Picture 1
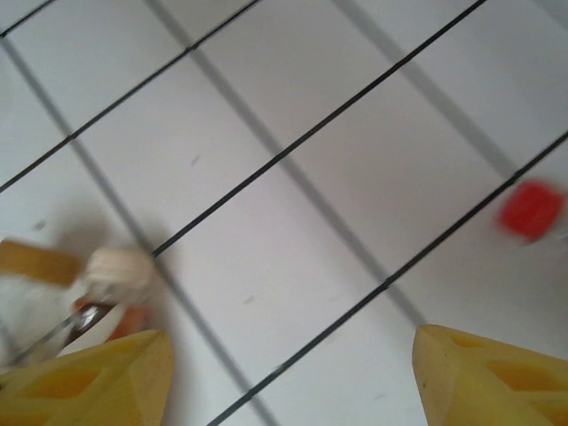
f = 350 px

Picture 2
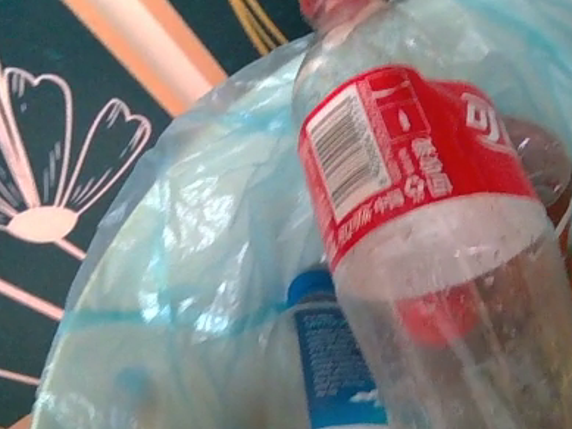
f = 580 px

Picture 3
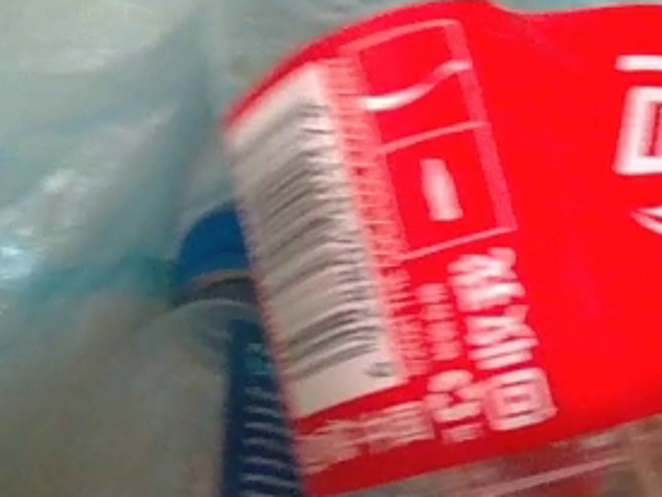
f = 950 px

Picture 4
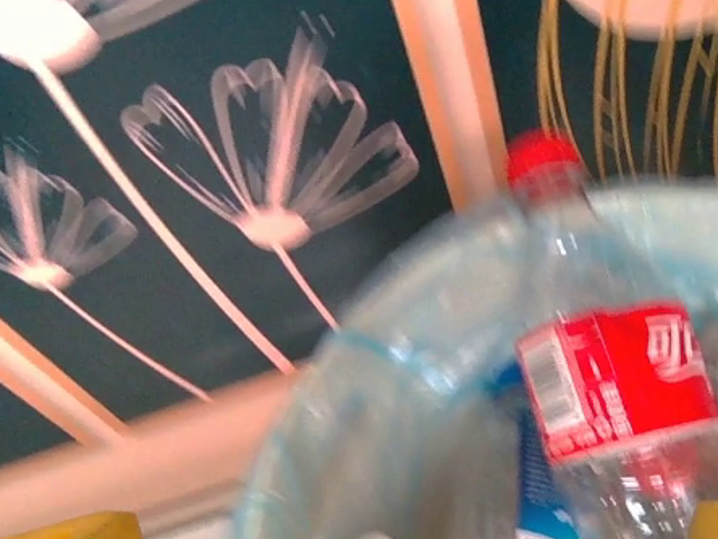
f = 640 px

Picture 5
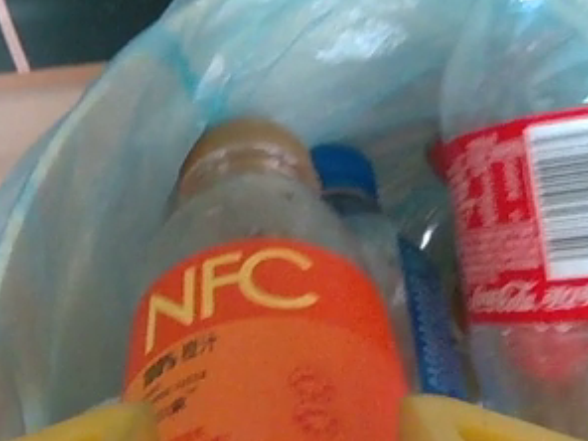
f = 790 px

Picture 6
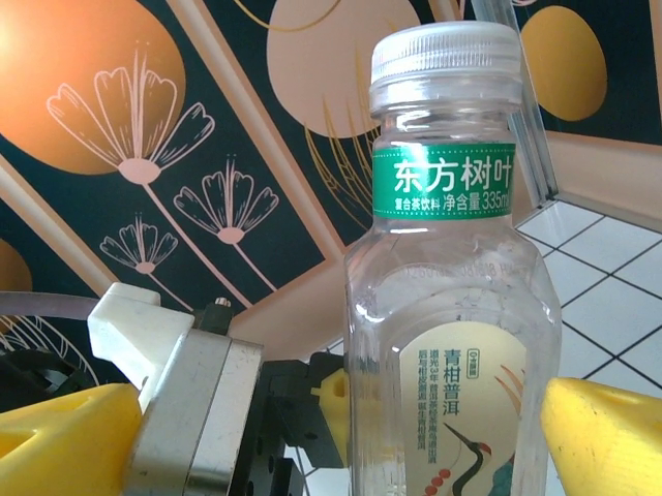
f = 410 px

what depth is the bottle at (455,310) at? That's 0.102 meters.
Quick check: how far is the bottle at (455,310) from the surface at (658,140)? 0.621 meters
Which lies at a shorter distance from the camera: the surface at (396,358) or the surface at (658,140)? The surface at (396,358) is in front.
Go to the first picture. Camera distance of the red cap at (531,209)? Roughly 0.173 meters from the viewpoint.
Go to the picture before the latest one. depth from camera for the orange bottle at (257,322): I'd say 0.145 meters.
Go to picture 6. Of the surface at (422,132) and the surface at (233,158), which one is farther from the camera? The more distant is the surface at (233,158).
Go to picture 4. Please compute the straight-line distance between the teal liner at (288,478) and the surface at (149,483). It's about 0.409 meters.
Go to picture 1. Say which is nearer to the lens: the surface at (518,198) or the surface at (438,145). It's the surface at (518,198).
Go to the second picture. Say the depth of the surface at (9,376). It's roughly 0.467 meters from the lens.
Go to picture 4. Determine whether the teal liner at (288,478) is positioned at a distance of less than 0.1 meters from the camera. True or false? false
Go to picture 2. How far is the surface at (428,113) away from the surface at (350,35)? Roughly 0.053 meters.
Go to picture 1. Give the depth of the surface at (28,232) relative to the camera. Roughly 0.223 meters.
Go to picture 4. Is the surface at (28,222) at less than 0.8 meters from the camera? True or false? true
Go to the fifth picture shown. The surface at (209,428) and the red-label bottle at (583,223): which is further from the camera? The red-label bottle at (583,223) is farther.
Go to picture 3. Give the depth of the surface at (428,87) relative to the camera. Close to 0.096 meters.
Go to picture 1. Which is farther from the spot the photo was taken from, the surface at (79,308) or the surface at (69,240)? The surface at (69,240) is the farther one.
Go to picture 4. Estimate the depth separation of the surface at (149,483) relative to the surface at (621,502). The surface at (149,483) is 0.384 meters farther back.
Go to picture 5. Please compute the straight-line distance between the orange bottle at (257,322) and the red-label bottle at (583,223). Just about 0.075 meters.
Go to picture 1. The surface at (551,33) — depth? The camera is 0.221 meters from the surface at (551,33).
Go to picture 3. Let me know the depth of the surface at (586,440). That's 0.088 meters.
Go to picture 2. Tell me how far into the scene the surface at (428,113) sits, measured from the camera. I'd say 0.151 meters.
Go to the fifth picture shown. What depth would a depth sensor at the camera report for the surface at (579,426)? Roughly 0.171 meters.
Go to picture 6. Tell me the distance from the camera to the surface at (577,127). Roughly 0.658 meters.
